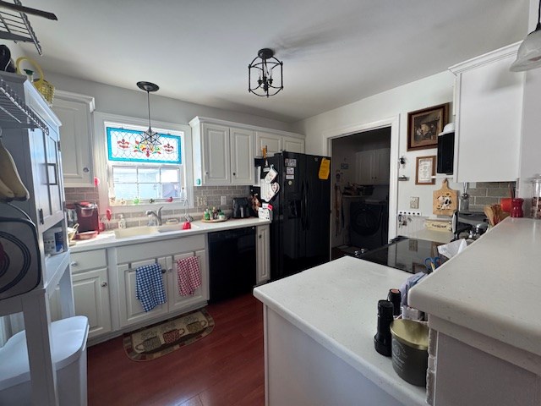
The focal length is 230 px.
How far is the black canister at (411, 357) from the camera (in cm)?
49.1
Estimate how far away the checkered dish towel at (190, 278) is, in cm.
222.3
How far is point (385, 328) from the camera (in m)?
0.579
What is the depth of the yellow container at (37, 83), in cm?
127.9
